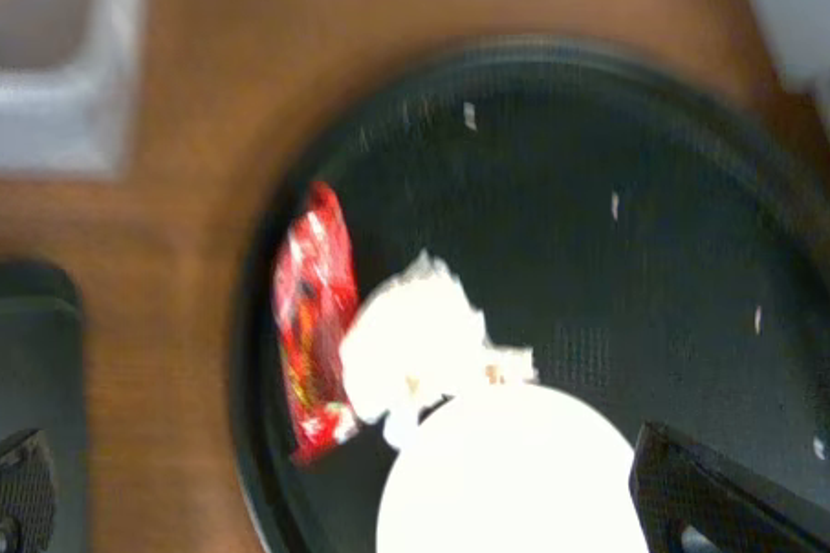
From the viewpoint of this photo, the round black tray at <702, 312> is 32.9 centimetres away.
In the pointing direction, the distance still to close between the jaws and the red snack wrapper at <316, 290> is 15.9 centimetres.
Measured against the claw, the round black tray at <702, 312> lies right.
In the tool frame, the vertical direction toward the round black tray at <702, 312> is down.
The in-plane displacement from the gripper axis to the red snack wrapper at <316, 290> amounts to 1.4 centimetres to the left and 6.1 centimetres down.
